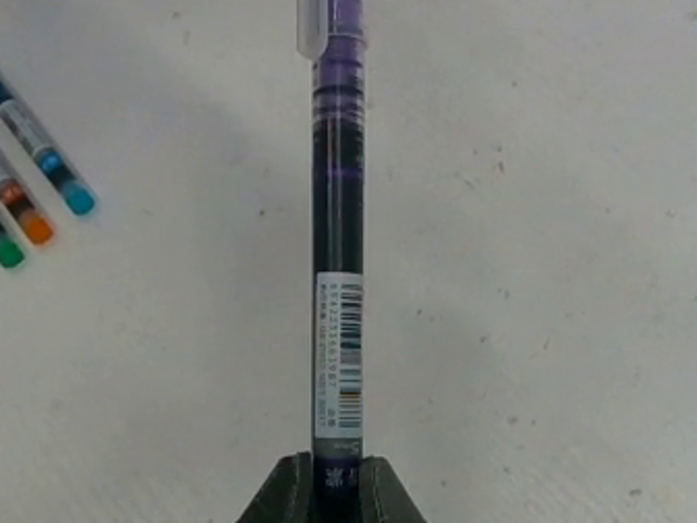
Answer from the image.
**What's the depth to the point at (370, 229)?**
Its depth is about 0.300 meters.

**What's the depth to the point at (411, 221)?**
Its depth is about 0.299 meters.

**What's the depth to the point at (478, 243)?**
Its depth is about 0.292 meters.

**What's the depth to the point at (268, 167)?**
Its depth is about 0.316 meters.

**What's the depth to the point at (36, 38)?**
Its depth is about 0.355 meters.

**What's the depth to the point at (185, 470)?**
Its depth is about 0.274 meters.

